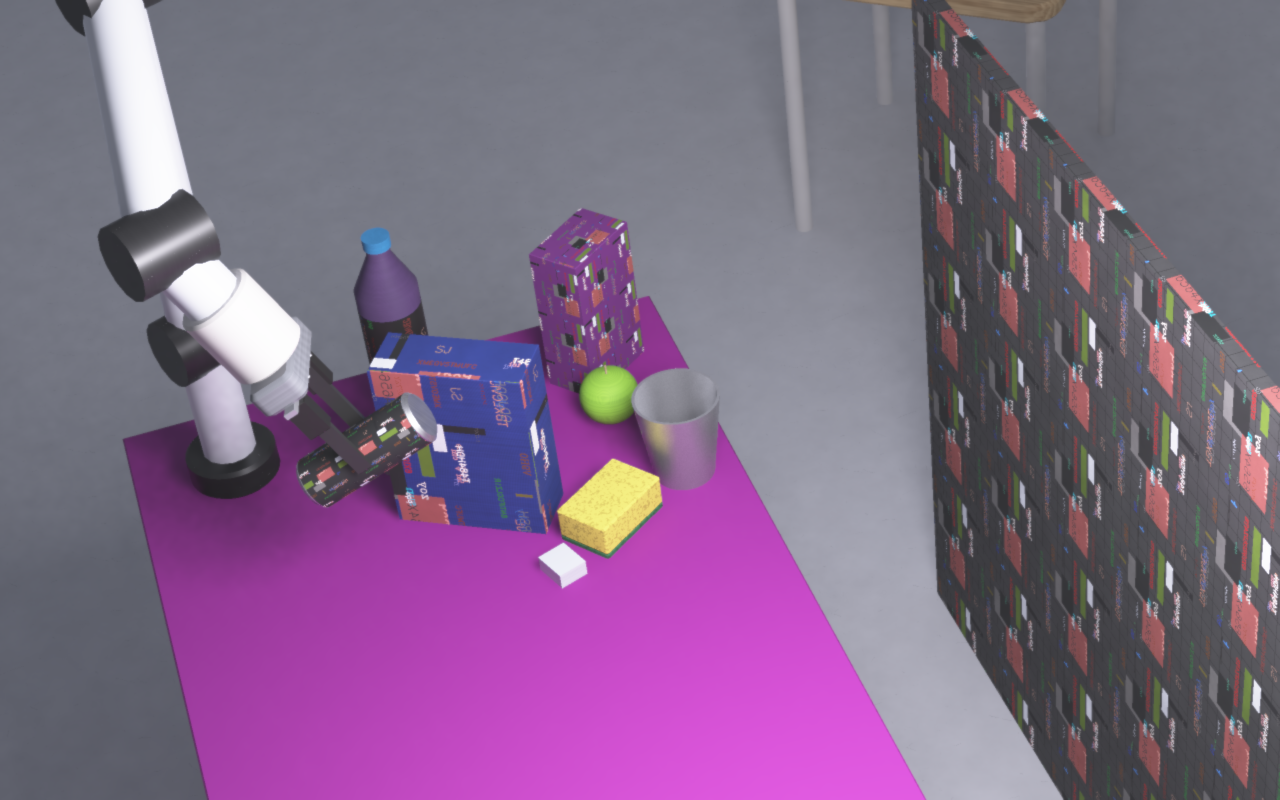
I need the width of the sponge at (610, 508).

Around 0.07 metres

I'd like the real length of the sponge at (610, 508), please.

Around 0.10 metres

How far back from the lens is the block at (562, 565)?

Around 2.47 metres

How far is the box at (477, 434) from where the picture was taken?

Around 2.47 metres

